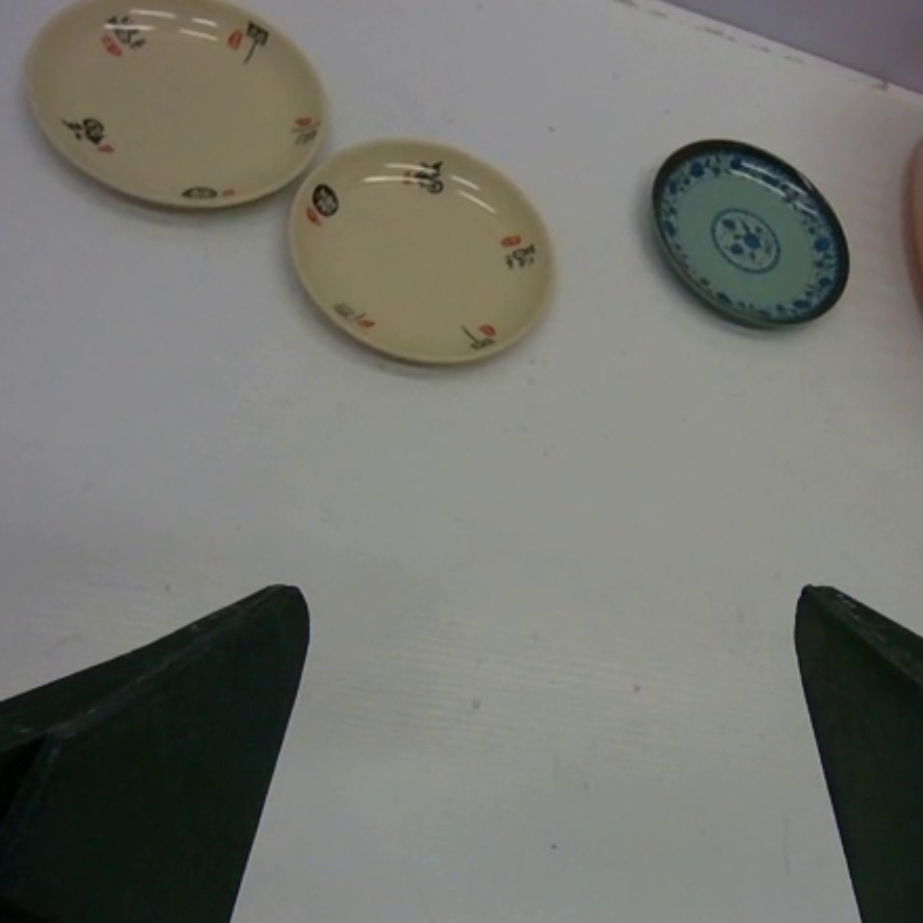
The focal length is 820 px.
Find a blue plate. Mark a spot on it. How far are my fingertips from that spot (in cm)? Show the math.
Where the fingertips would meet: at (549, 603), depth ≈ 14.9 cm
Blue plate: at (750, 231), depth ≈ 55.9 cm
Forward = object depth - fingertip depth = 55.9 - 14.9 = 41.0 cm
Right of the fingertips ≈ 12.2 cm
Down from the fingertips ≈ -21.0 cm
Distance = √(forward² + right² + down²) = √(41.0² + 12.2² + (-21.0)²) = 47.7 cm
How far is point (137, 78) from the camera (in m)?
0.449
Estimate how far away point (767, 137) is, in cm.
60.3
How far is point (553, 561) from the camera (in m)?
0.434
